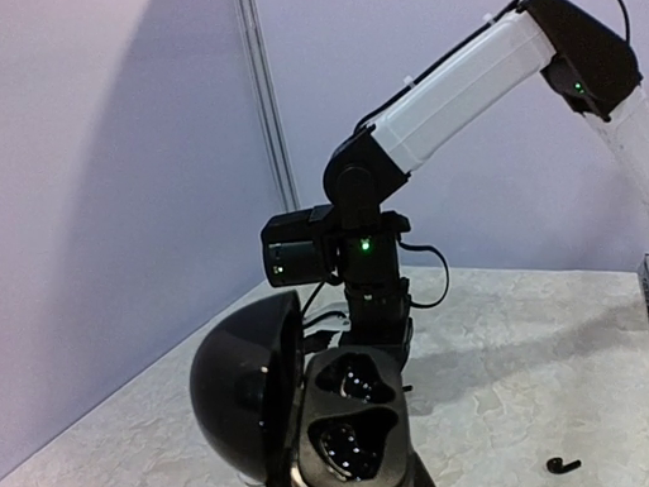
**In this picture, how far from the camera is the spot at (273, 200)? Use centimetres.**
About 94.9 cm

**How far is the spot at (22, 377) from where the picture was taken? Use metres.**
About 0.484 m

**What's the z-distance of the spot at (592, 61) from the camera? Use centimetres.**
About 29.8 cm

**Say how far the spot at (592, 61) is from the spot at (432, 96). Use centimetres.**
About 14.9 cm

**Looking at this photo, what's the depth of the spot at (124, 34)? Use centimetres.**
About 61.2 cm

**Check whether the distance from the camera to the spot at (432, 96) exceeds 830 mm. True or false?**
False

